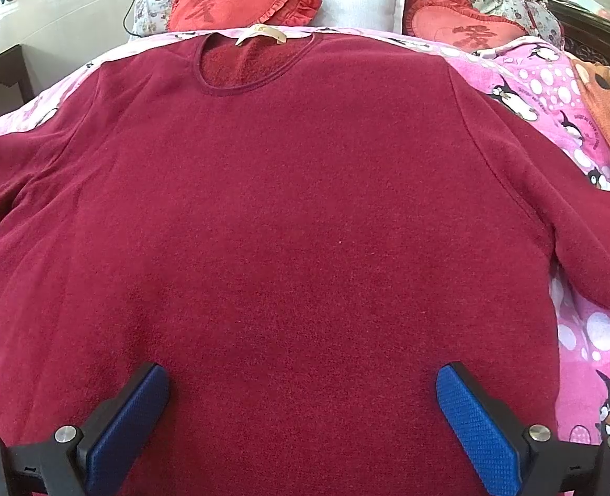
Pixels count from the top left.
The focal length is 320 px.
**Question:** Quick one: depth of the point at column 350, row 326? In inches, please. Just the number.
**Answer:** 4.3

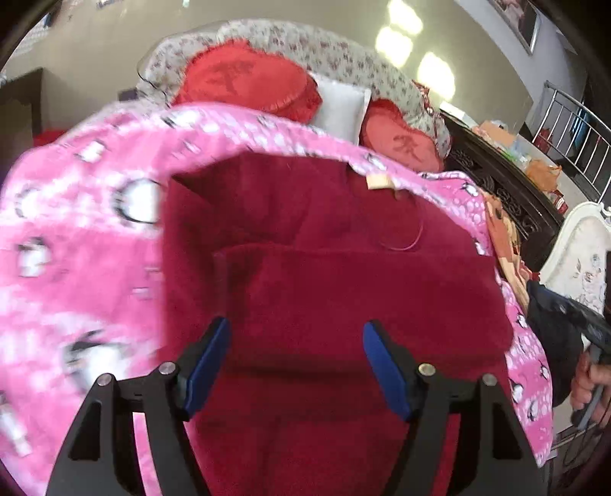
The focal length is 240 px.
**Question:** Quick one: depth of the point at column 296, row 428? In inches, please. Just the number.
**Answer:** 4.4

